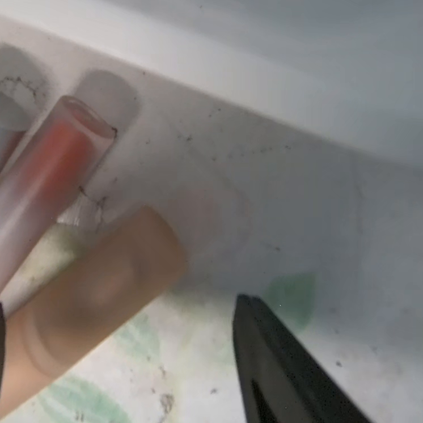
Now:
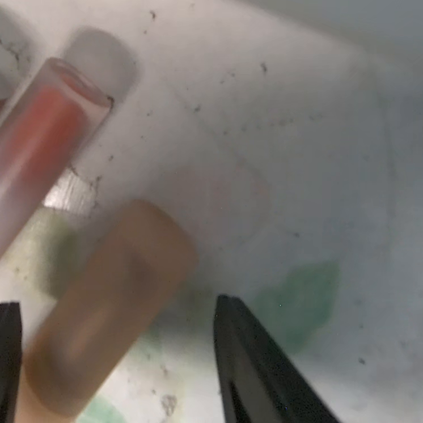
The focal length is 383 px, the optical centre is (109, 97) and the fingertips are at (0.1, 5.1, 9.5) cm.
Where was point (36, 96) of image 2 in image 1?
[51, 129]
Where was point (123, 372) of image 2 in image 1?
[125, 373]
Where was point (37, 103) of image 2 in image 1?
[52, 135]
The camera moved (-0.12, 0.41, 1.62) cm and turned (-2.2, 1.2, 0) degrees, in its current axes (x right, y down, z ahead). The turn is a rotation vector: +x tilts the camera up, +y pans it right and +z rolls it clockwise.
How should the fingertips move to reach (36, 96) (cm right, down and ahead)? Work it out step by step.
Same point in image 1: (51, 129)
Lens distortion: small, but non-square pixels can throw off triangulation
Depth by eye ≈ 8.5 cm
Right of the camera = (x − centre x) × depth / focal length = (36 − 109) × 8.5 / 383 = -1.6 cm
Down from the camera = (y − centre y) × depth / focal length = (96 − 97) × 8.5 / 383 = 0.0 cm
From the fingertips = (right, down, depth) − fingertips = (-1.6, 0.0, 8.5) − (0.1, 5.1, 9.5) = (-1.7, -5.1, -1.0) cm
Would the fingertips close on that exact spot? no
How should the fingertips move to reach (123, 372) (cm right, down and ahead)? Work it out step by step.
Same point in image 1: (125, 373)
Lens distortion: small, but non-square pixels can throw off triangulation
Depth by eye ≈ 11.0 cm
Right of the camera ≈ 0.4 cm
Down from the camera ≈ 7.4 cm
From the fingertips = (right, down, depth) − fingertips = (0.4, 7.4, 11.0) − (0.1, 5.1, 9.5) = (0.3, 2.3, 1.5) cm
Would the fingertips close on that exact spot? no
